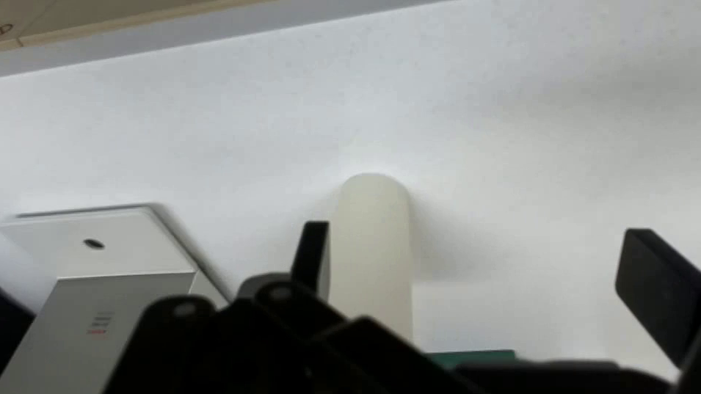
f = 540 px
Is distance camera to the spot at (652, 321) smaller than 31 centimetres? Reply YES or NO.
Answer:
YES
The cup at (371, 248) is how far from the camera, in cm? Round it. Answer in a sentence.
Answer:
Seen from the camera, the cup at (371, 248) lies at a depth of 40 centimetres.
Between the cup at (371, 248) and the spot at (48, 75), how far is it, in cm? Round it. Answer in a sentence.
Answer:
distance from the spot at (48, 75) to the cup at (371, 248) is roughly 28 centimetres
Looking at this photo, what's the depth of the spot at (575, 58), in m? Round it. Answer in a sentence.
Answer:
The depth of the spot at (575, 58) is 0.35 metres.
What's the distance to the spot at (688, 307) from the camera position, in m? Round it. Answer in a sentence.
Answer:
The spot at (688, 307) is at a depth of 0.12 metres.
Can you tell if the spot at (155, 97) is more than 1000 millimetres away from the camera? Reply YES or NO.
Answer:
NO
